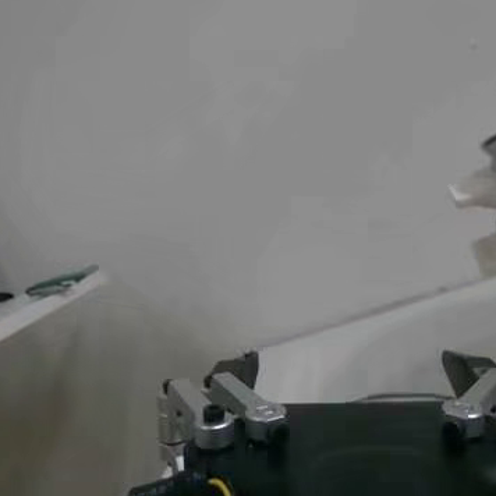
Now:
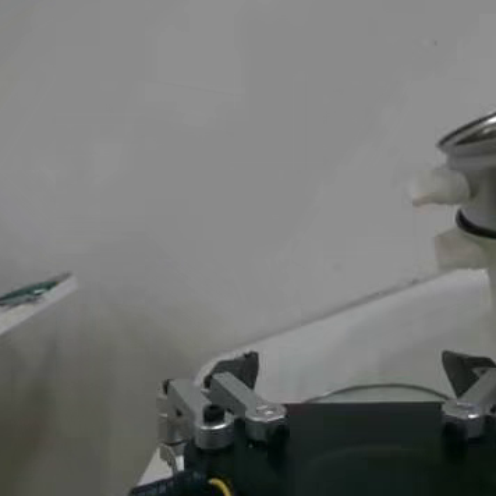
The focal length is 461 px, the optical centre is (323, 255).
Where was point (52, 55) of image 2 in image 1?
[90, 49]
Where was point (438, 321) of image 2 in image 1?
[469, 330]
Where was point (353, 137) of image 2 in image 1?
[386, 140]
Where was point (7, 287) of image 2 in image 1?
[38, 276]
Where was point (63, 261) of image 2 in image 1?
[90, 254]
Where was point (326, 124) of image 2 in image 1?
[360, 126]
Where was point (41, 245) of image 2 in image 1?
[69, 238]
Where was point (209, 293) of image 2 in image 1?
[234, 293]
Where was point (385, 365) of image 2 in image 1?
[414, 373]
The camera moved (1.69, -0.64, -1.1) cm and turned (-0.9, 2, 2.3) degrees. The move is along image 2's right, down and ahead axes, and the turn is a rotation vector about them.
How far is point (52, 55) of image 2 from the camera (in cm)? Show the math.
In image 1: (90, 49)
Lens distortion: small
With the camera's turn undone = (90, 49) rotated by (0.9, -2, -2.3) degrees = (59, 46)
Parallax in y = 46 - 55 = -9 px, too small to triangulate
Estimated depth ~ 65.3 cm
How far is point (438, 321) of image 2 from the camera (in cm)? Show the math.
In image 1: (469, 330)
Lens distortion: small
With the camera's turn undone = (469, 330) rotated by (0.9, -2, -2.3) degrees = (454, 316)
Parallax in x = 454 - 438 = 16 px
Pixels from centre = 454 - 323 = 131 px
Depth = (focal length * move right - pixels from centre * move ahead) / parallax = (461 * 1.69 - 131 * (-1.1)) / 16 = (779.09 - (-144.1)) / 16 = 923.19 / 16 = 57.7 cm
